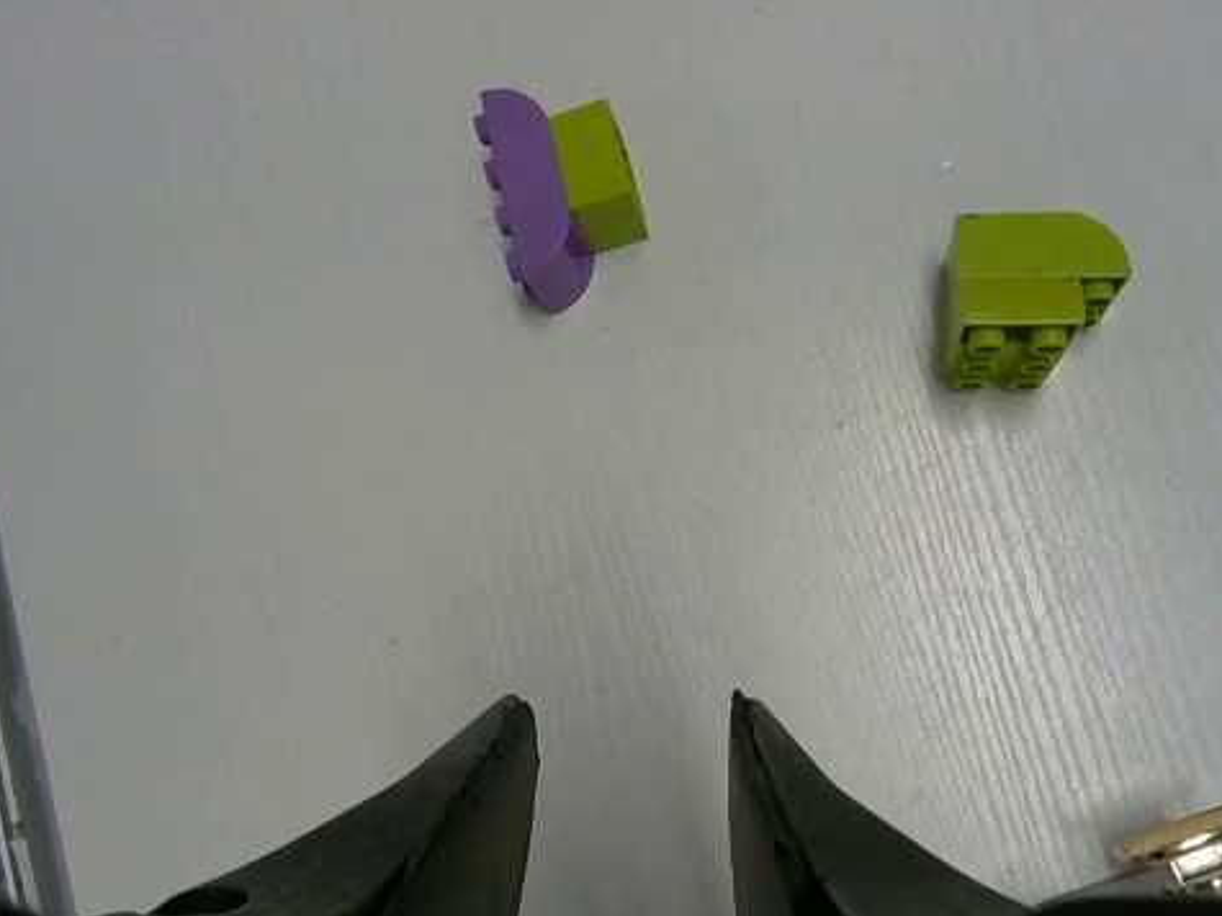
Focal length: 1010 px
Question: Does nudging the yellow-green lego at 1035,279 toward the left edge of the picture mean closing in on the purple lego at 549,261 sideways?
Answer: Yes.

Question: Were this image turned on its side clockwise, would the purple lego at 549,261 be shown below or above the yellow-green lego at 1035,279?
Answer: Above.

